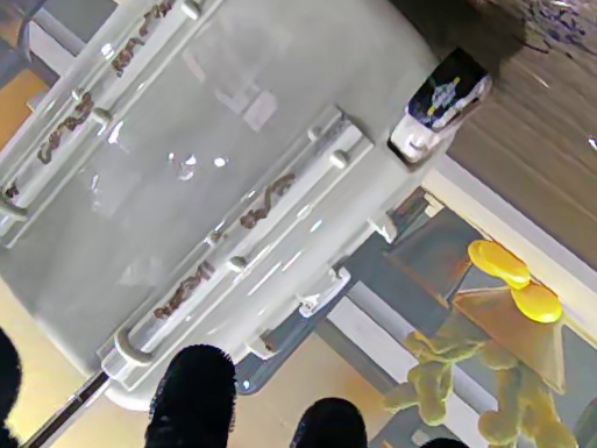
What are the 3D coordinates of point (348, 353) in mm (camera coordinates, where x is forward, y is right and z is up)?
(574, 45, -118)

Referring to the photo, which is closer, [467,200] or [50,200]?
[50,200]

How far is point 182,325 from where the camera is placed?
32.2 centimetres

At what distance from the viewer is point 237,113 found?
12.51 inches

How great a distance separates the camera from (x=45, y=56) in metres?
0.728

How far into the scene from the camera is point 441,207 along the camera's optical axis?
0.586 metres

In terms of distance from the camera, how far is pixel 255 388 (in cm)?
58.5

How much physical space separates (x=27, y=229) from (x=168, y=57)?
0.392 ft

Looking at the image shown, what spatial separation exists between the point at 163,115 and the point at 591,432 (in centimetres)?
43.4

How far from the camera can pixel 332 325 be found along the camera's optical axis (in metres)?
0.583

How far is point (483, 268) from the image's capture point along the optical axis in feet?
1.870

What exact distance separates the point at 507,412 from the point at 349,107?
1.156 ft

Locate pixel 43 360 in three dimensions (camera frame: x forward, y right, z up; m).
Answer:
(0.599, -0.243, -0.130)

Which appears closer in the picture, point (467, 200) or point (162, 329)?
point (162, 329)

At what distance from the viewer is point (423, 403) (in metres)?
0.552

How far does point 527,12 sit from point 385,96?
75 millimetres

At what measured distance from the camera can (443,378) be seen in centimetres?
55.4

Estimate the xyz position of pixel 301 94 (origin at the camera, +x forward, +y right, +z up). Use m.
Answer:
(0.312, 0.001, 0.062)

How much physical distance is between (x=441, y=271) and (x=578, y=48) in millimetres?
309

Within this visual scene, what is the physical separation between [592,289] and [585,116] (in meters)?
0.233
